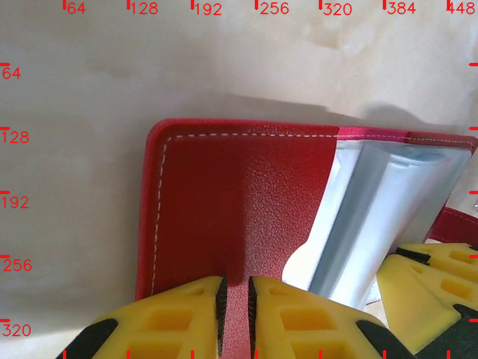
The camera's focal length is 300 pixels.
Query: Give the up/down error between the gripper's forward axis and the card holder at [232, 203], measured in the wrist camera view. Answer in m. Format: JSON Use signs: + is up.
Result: {"up_m": 0.03}
